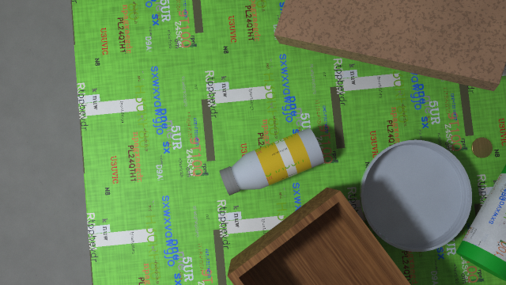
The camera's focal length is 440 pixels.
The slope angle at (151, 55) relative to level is 0 deg.
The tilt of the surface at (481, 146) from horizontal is 0 deg.
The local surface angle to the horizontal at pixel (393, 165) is 0 deg.
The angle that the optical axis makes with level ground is 87 deg.
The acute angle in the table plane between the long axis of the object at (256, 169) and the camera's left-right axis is 22 deg.
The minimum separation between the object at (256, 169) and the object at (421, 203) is 4.8 centimeters.
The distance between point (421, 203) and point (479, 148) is 9.5 centimeters.
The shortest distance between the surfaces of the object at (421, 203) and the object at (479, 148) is 2.9 centimeters.
